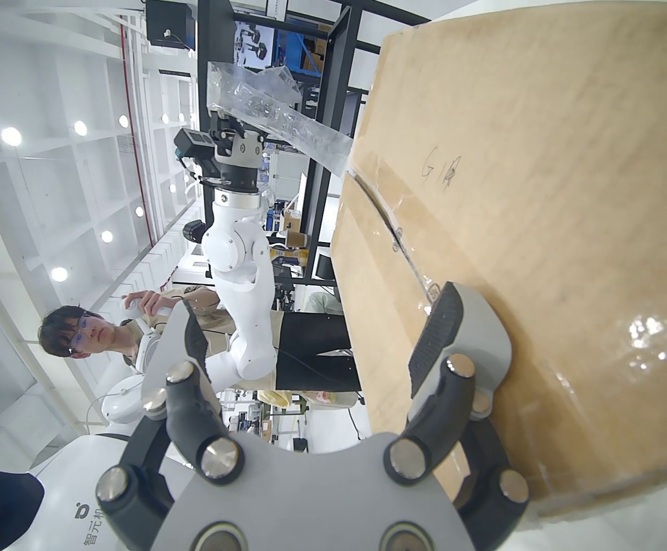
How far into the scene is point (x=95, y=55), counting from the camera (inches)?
129.2

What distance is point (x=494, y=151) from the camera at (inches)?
4.4

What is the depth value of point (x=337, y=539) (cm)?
4.9

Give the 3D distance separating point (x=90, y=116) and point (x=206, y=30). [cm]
486.6

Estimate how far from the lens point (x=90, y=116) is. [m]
3.475

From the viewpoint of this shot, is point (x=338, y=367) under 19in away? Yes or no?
no

